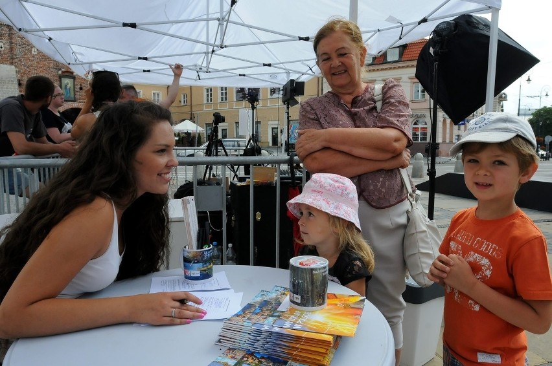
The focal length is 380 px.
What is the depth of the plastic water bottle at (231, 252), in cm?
371.5
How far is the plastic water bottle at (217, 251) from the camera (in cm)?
346.3
